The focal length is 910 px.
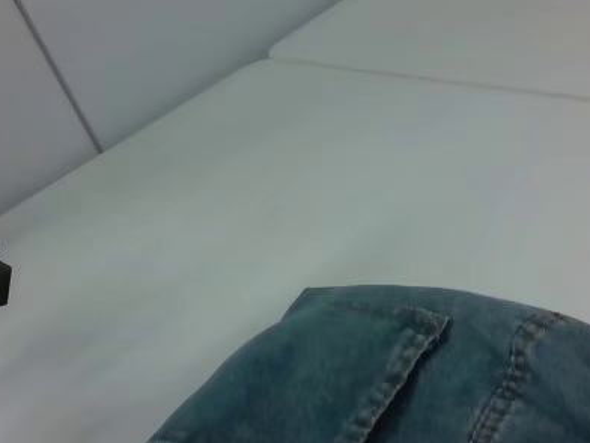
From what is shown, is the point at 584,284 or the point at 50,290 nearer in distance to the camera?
the point at 584,284

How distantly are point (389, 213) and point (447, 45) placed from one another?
10.30 inches

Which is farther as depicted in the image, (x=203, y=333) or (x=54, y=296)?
(x=54, y=296)

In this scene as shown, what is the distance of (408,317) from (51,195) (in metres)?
0.55

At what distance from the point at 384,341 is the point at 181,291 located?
0.759ft

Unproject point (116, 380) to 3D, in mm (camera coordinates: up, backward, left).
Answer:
(-96, -542, 107)

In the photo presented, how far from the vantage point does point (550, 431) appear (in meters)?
0.34

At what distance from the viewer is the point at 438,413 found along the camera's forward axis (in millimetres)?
371

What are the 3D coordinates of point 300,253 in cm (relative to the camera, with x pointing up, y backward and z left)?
(-2.1, -58.6, -0.3)

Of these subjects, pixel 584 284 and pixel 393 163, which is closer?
pixel 584 284

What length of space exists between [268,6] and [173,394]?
586 millimetres

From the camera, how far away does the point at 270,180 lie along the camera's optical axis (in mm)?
701

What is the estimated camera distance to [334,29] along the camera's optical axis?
3.153ft

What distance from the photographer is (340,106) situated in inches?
30.46

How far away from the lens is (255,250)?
0.61 meters

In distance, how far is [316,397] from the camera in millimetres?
395

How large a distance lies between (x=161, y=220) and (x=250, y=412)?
342 mm

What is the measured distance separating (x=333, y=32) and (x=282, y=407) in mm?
625

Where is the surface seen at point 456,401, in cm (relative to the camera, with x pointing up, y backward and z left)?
(-7.2, -37.0, -6.5)

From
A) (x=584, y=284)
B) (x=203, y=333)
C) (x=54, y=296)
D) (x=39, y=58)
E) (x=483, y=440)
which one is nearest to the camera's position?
(x=483, y=440)

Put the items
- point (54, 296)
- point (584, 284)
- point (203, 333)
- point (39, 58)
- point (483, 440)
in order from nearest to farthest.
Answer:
point (483, 440) → point (584, 284) → point (203, 333) → point (54, 296) → point (39, 58)

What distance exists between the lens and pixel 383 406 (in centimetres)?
38.2

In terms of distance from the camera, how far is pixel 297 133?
0.76 metres
